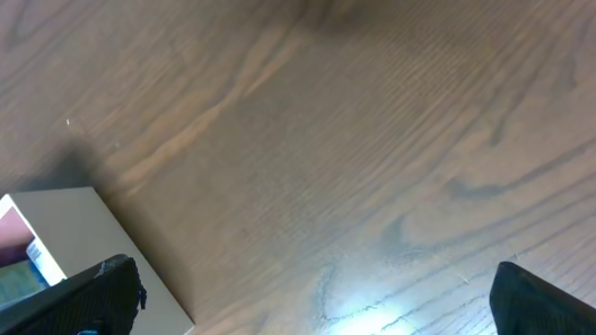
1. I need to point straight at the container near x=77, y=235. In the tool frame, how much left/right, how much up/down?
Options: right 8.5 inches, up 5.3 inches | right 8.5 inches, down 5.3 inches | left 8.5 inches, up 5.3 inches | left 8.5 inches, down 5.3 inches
left 8.5 inches, down 5.3 inches
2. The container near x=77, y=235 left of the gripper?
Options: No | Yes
Yes
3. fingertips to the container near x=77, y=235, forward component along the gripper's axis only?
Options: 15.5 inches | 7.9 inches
7.9 inches
